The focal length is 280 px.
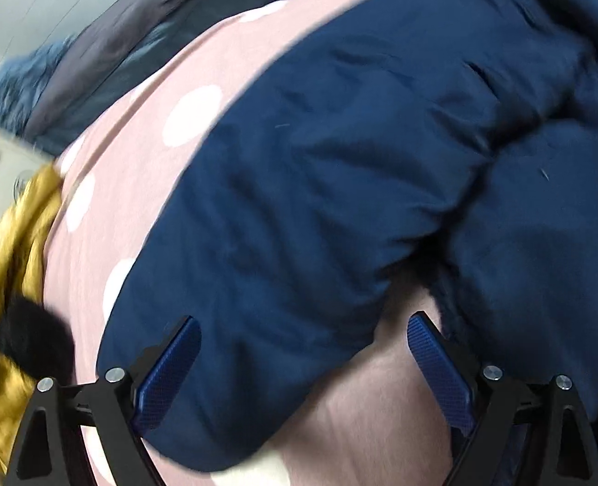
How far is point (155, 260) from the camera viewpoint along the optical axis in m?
0.18

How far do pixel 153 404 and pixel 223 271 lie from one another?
0.10m

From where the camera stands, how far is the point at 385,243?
11.1 cm

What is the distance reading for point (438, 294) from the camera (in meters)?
0.13

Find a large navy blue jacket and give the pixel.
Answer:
(375, 147)

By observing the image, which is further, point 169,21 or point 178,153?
point 169,21

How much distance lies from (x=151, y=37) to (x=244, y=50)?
665 mm

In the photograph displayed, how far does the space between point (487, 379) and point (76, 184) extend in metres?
0.48

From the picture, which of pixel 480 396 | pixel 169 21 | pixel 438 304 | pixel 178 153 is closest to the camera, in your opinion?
pixel 480 396

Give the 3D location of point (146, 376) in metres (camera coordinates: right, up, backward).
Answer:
(-0.046, -0.041, -0.070)

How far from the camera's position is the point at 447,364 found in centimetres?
7.4

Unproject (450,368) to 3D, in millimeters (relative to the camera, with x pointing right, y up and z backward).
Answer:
(46, -39, -71)

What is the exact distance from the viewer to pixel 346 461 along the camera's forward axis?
119 mm

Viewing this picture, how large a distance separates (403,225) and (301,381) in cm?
8.8

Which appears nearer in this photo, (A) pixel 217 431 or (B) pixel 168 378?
(B) pixel 168 378

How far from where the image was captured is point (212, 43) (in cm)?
30.1

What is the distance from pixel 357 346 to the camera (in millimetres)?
129

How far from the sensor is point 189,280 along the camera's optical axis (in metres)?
0.17
